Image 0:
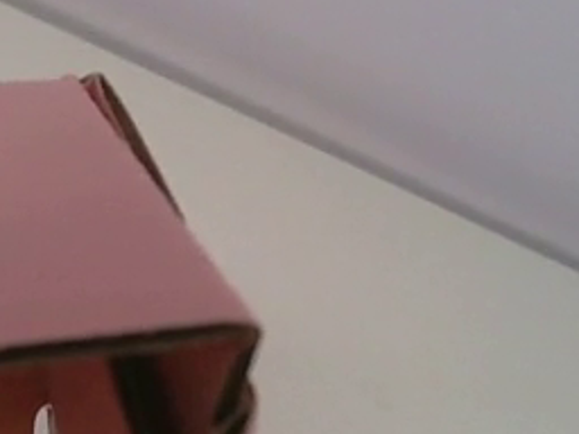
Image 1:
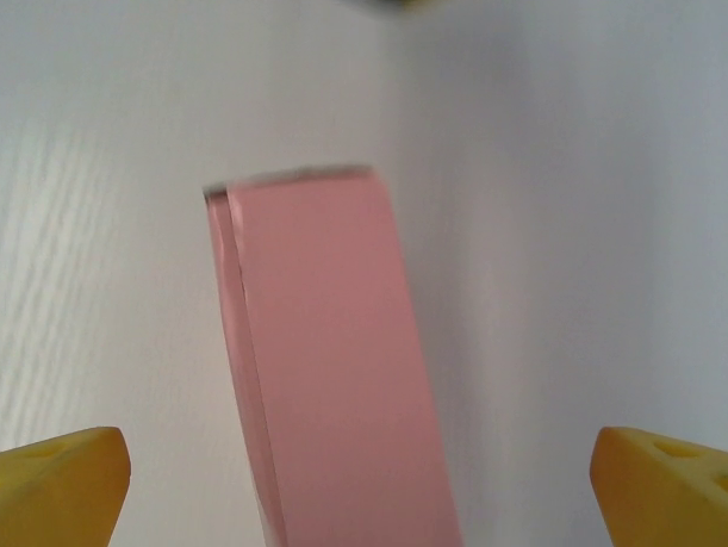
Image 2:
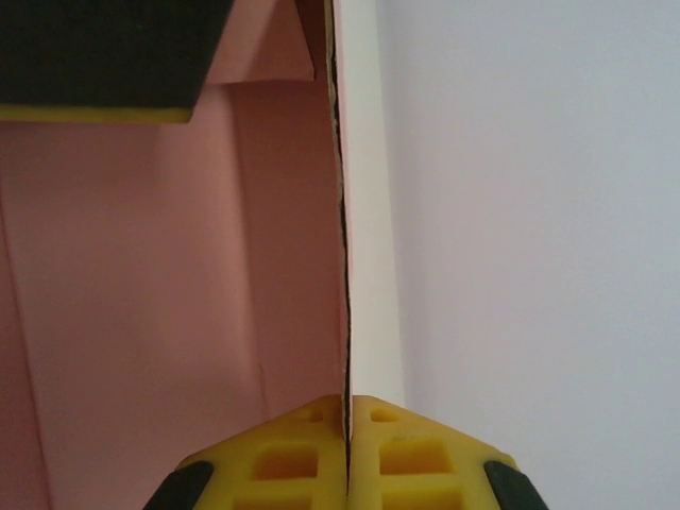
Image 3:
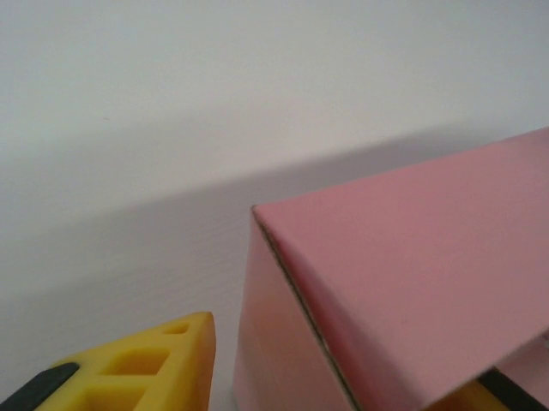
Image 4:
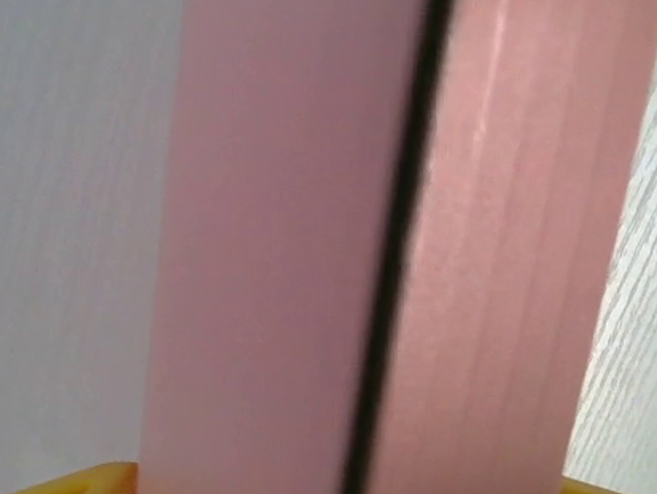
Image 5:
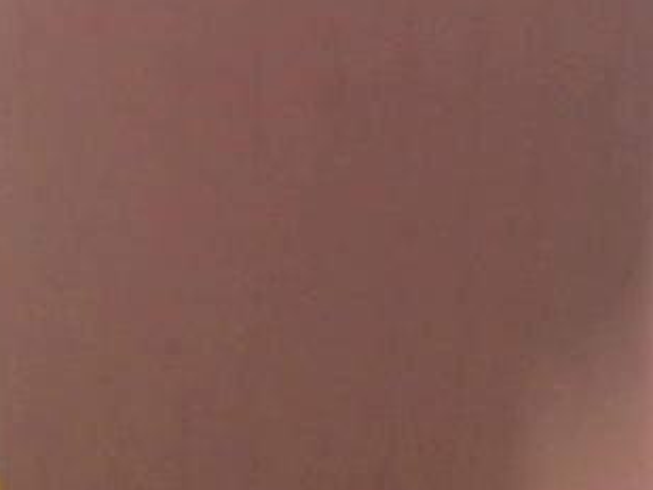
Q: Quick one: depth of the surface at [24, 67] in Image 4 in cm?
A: About 15.9 cm
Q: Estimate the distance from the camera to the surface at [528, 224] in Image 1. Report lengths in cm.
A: About 24.7 cm
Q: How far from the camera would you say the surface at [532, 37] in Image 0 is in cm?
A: About 48.9 cm
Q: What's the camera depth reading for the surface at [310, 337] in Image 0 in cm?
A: About 37.1 cm
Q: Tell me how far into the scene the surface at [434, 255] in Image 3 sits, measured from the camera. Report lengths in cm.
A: About 6.5 cm
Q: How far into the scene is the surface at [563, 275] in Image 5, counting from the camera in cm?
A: About 4.9 cm
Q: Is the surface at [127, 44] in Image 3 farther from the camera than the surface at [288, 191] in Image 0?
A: No
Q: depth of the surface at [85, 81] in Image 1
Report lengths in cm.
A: About 21.6 cm
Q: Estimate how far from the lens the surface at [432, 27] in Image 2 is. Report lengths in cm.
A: About 46.4 cm
